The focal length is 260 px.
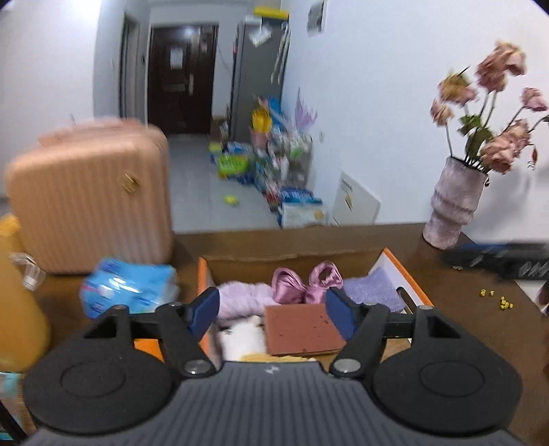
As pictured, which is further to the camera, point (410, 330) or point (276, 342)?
point (276, 342)

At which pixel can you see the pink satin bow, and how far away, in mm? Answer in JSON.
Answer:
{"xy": [290, 293], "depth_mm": 378}

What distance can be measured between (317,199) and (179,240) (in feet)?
4.809

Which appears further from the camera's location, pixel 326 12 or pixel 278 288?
pixel 326 12

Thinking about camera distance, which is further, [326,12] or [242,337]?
[326,12]

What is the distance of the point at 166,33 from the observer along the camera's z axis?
10.241 feet

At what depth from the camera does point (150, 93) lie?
143.30 inches

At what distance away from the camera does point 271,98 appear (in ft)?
8.360

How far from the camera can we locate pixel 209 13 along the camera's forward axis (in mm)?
3105

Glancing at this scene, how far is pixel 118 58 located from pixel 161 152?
314.2cm

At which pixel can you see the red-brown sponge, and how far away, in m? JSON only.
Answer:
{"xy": [302, 329], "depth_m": 0.322}

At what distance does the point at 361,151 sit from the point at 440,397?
4.849 feet

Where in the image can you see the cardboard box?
[405,271]

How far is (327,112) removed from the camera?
1.697 meters

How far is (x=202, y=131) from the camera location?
168.37 inches

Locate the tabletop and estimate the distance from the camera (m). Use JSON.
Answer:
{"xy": [480, 329], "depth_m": 0.367}

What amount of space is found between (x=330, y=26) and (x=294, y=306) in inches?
78.65

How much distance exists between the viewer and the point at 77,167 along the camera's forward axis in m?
0.286

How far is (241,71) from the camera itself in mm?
2426

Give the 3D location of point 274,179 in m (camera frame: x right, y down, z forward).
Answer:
(0.006, -0.430, 2.199)

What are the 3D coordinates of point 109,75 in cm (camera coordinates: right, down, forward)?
(-182.9, -170.6, 203.6)

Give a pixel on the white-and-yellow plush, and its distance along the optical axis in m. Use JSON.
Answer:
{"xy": [243, 338], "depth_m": 0.296}
